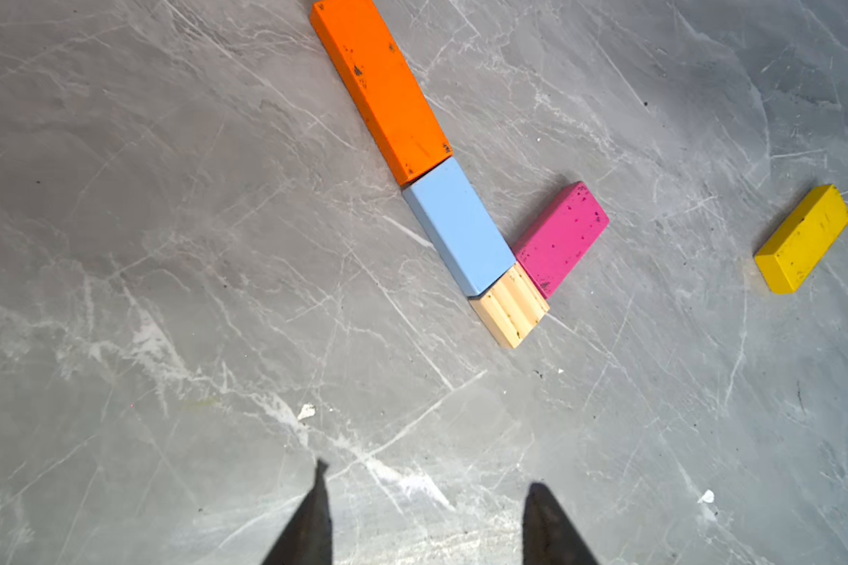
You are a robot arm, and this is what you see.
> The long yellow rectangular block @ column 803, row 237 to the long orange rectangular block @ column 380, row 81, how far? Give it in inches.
12.1in
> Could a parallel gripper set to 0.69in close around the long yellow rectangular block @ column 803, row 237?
no
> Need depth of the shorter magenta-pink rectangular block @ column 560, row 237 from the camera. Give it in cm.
25.9cm
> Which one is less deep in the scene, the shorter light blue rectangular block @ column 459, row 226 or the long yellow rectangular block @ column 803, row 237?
the shorter light blue rectangular block
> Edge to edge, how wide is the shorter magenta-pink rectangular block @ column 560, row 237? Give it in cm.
3.2cm
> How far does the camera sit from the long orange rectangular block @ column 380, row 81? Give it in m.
0.231m
